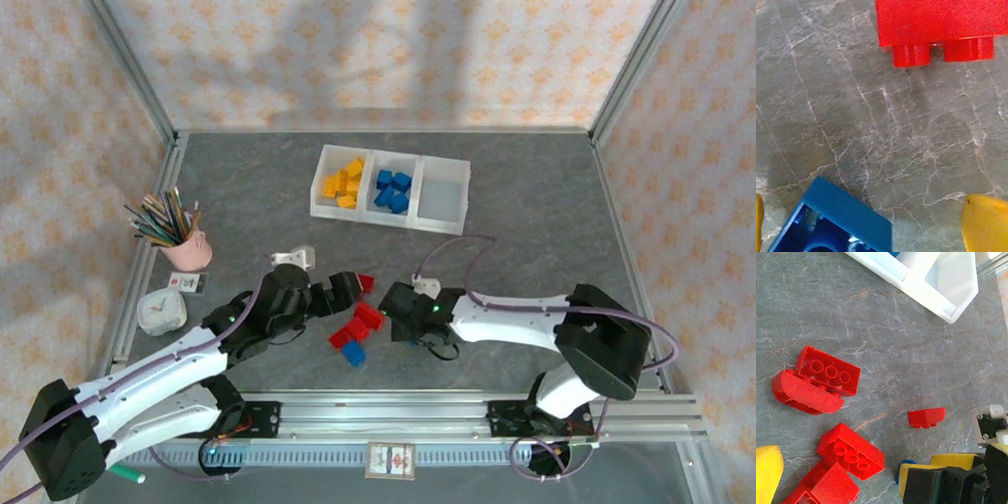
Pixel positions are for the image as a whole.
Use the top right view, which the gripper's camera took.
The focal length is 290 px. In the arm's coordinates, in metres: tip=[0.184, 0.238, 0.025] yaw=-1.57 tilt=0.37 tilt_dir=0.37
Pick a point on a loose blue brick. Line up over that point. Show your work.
Loose blue brick: at (823, 239)
Spot straight below the gripper: (863, 208)
Gap right in the image ≈ -0.012 m
Gap up in the image ≈ -0.007 m
Image right, in the arm's axes = (cos(yaw), sin(yaw)) = (cos(-1.57), sin(-1.57)) = (0.001, -1.000)
Image up, in the arm's axes = (-sin(yaw), cos(yaw)) = (1.000, 0.001)
Move = gap right × image right + gap up × image up = -0.012 × (0.001, -1.000) + (-0.007) × (1.000, 0.001) = (-0.007, 0.012) m
New position = tip + move = (0.184, 0.238) + (-0.007, 0.012) = (0.177, 0.250) m
Length of the move = √((-0.007)² + 0.012²) = 0.014 m
Lined up before the move (within 0.02 m)? 0.014 < 0.02, so yes
